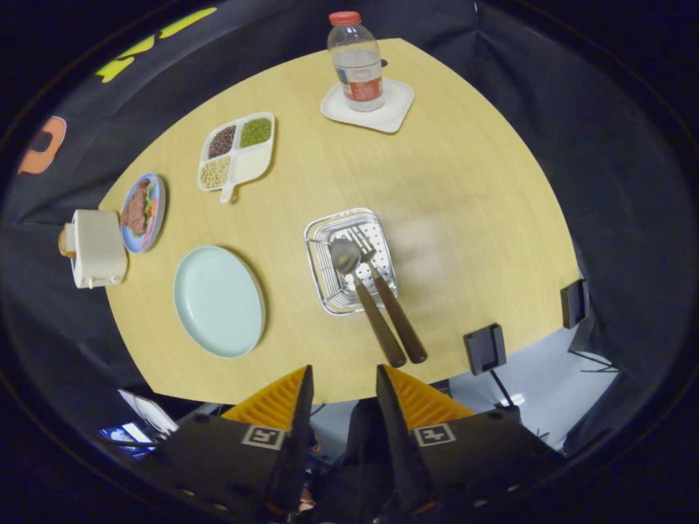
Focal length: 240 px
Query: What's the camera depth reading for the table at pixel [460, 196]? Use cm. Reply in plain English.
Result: It's 28.6 cm away.
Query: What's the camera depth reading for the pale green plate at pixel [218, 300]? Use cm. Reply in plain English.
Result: It's 34.3 cm away.
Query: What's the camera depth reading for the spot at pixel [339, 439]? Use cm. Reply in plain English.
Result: It's 109.3 cm away.
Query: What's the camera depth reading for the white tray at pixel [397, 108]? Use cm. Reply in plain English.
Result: It's 29.1 cm away.
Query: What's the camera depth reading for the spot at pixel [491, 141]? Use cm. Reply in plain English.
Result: It's 27.6 cm away.
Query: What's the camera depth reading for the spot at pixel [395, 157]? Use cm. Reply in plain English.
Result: It's 30.2 cm away.
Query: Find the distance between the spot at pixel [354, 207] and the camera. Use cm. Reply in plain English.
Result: 31.0 cm from the camera.
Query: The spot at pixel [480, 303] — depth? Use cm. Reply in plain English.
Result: It's about 27.9 cm away.
